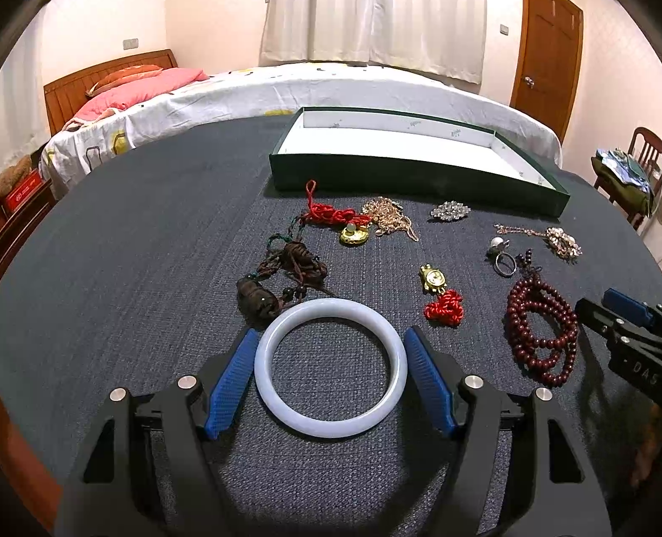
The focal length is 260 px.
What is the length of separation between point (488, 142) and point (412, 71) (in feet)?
5.40

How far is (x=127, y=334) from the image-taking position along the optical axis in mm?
117

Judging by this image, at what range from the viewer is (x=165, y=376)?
0.10m

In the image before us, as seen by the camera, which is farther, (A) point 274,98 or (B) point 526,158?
(A) point 274,98

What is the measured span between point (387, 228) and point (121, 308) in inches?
7.69

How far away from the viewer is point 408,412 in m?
0.10

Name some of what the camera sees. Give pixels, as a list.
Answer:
- pale jade bangle [330,368]

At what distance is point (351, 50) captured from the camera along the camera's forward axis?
1.33m

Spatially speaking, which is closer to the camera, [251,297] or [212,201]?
[251,297]

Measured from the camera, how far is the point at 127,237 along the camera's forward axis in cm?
17.8

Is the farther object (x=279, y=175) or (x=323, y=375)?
(x=279, y=175)

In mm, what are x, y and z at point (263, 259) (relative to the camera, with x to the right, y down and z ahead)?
(-43, -5, 161)

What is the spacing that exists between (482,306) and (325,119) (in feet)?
1.12

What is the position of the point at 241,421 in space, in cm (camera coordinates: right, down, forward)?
(-3.9, 6.7, 9.4)

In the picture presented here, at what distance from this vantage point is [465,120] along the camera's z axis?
50.8 cm

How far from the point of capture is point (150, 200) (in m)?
0.22

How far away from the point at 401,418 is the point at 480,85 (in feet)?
7.71

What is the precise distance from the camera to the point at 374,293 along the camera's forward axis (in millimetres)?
145
